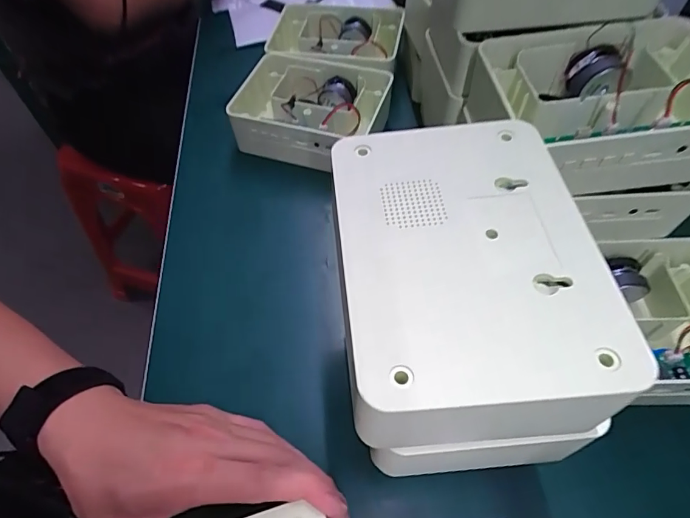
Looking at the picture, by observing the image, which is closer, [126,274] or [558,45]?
[558,45]

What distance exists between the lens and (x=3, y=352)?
0.280 metres

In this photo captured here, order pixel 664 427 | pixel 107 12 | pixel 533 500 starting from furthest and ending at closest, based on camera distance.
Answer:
pixel 107 12 > pixel 664 427 > pixel 533 500

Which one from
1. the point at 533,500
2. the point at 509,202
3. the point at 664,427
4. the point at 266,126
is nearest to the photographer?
the point at 509,202

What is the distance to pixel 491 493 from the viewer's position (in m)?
0.280

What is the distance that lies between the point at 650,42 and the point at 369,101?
0.224 meters

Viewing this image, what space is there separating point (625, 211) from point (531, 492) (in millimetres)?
189

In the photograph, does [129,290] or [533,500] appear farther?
[129,290]

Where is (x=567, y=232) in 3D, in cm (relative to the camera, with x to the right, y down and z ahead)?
(9.2, -1.1, 19.3)

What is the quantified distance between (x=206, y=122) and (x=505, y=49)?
0.991 ft

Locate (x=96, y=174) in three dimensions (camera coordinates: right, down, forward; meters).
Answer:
(-0.478, -0.162, 0.829)

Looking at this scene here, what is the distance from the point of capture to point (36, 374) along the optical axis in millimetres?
280

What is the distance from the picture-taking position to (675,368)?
298 millimetres

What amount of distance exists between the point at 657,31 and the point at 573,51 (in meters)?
0.053

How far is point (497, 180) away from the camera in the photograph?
20.9 centimetres

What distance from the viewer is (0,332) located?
0.952 feet

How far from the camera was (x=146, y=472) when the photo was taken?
0.760ft

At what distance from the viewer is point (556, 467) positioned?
28.2 centimetres

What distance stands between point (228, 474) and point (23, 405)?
0.130 meters

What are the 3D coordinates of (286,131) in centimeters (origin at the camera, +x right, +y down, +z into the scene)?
(-5.5, -12.0, 41.5)

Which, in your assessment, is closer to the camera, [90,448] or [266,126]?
[90,448]

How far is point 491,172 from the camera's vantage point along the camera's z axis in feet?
0.690

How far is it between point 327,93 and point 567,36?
0.218 m
